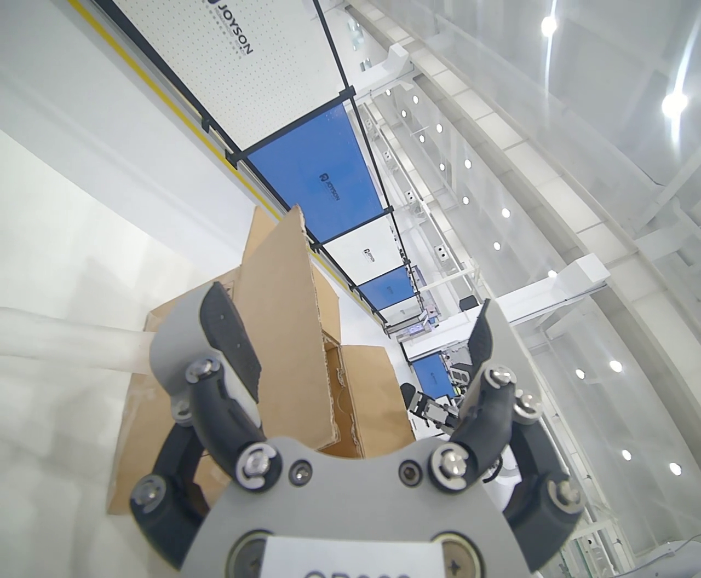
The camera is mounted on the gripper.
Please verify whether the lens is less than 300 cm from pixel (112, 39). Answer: Yes.
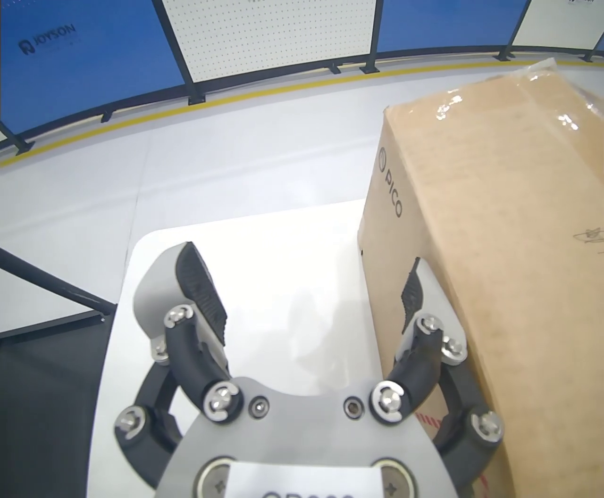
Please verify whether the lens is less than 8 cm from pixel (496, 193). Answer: No.
